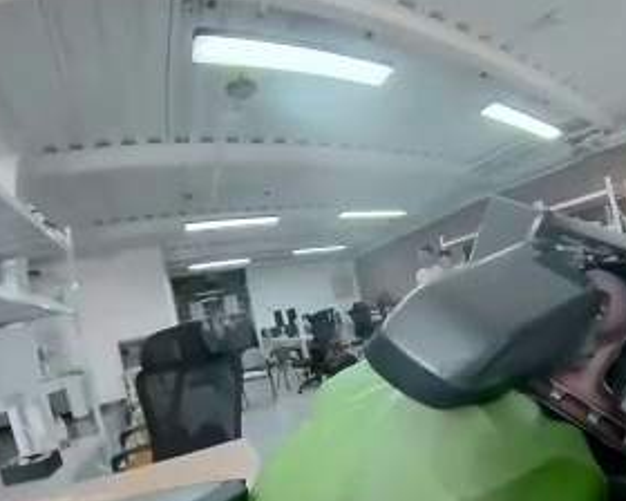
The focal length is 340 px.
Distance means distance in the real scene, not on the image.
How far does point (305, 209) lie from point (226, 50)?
3.755m

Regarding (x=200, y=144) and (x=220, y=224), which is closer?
(x=200, y=144)

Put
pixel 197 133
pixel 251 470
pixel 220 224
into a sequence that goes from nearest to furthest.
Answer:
pixel 251 470
pixel 197 133
pixel 220 224

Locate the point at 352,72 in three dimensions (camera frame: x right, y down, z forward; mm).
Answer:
(200, -1128, 2071)

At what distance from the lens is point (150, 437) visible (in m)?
1.324

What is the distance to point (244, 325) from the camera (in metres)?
5.592

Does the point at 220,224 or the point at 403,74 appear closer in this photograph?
the point at 403,74

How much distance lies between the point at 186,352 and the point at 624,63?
4.032 metres

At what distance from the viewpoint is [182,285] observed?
5.604 meters

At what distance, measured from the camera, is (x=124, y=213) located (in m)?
4.632

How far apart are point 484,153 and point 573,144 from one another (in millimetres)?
1221

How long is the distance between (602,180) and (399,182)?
9.303ft

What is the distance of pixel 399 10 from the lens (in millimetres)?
1898

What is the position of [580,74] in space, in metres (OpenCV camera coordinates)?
(2.358, -1.807, 2.422)

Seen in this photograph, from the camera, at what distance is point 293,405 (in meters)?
3.979

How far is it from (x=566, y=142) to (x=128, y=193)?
17.617ft

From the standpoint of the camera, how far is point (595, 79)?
2.438 m

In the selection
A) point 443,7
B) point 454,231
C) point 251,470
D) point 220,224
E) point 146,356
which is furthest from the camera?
point 454,231

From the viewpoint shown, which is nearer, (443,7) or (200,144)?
(443,7)

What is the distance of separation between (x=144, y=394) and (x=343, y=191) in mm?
4225

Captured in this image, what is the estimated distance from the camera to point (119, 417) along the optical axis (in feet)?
15.731

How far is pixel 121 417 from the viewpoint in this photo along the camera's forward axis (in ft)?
15.710

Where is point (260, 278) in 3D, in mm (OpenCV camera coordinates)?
(-845, 436, 5541)
